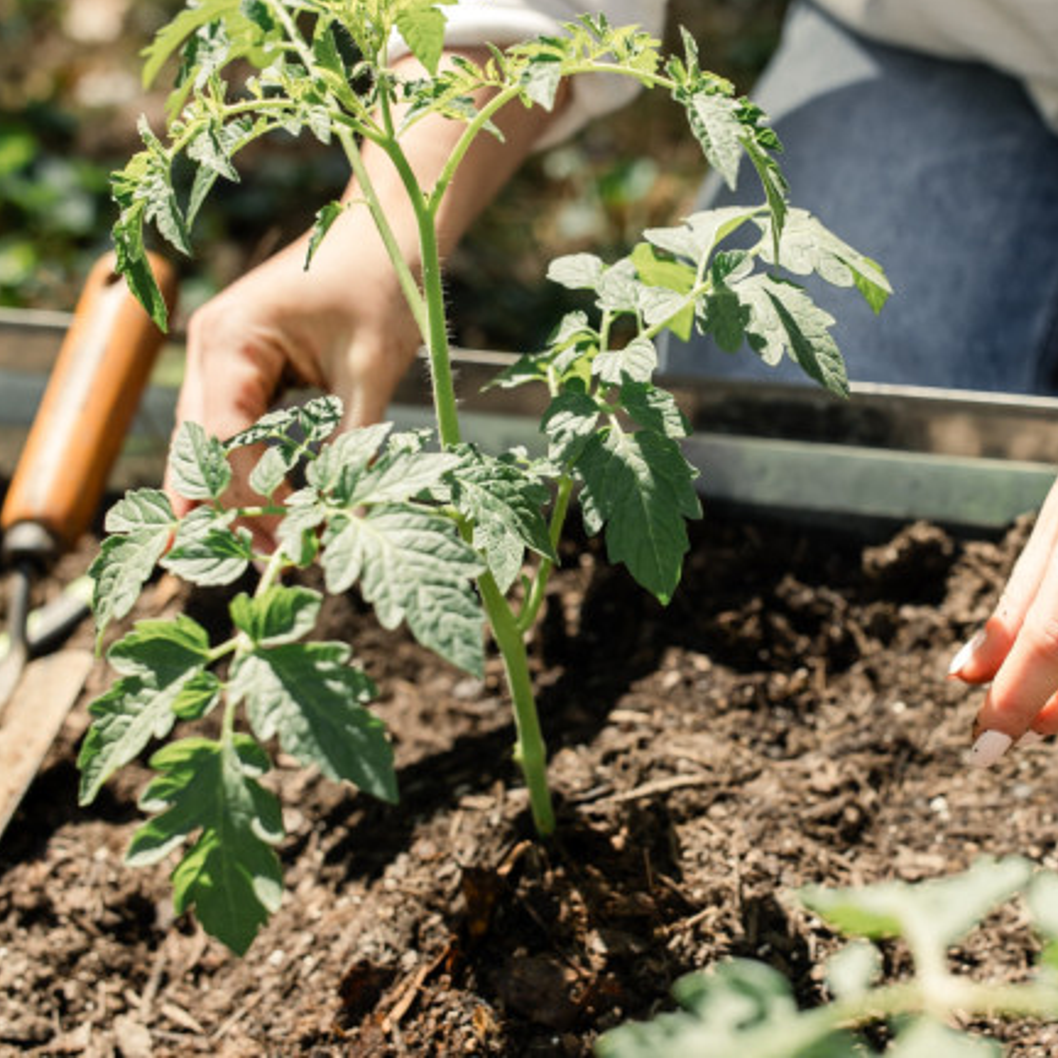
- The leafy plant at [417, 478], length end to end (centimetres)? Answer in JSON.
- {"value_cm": 31.4}
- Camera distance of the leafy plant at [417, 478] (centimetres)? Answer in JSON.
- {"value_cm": 69.7}
